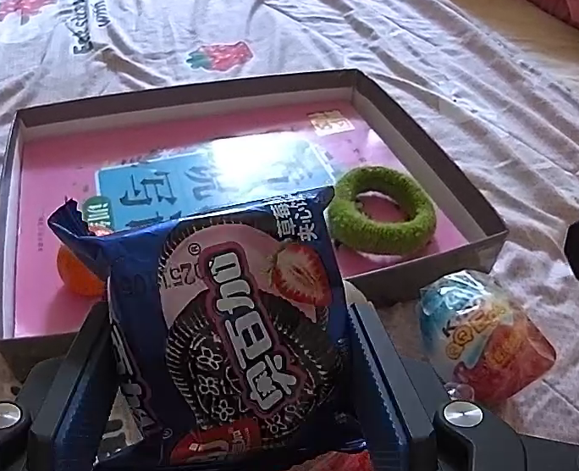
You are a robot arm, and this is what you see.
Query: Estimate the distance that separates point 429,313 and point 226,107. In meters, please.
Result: About 0.26 meters, straight-line.
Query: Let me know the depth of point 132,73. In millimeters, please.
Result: 470 millimeters.
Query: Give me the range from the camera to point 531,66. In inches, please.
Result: Close to 22 inches.
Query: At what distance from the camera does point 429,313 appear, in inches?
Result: Around 10 inches.
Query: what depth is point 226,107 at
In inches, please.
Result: Approximately 17 inches.
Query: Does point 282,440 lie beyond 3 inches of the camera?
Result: yes
